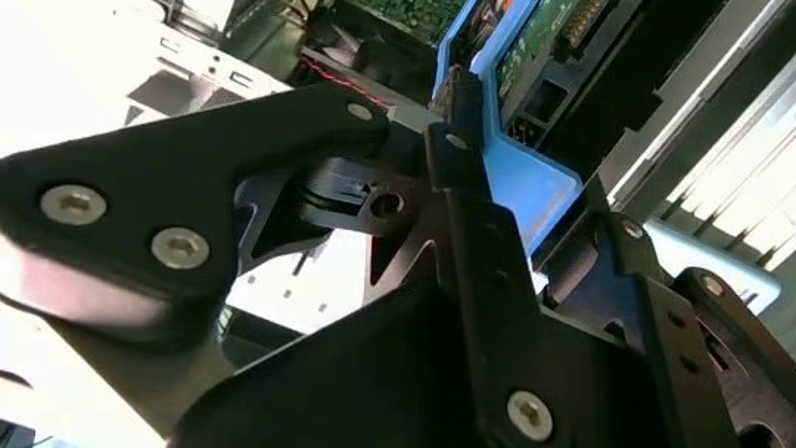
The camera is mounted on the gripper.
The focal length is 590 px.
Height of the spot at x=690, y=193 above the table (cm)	0
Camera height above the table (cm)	45
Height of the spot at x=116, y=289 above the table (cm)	41
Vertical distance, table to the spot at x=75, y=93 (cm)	0
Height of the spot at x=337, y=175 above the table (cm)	37
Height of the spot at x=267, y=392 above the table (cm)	41
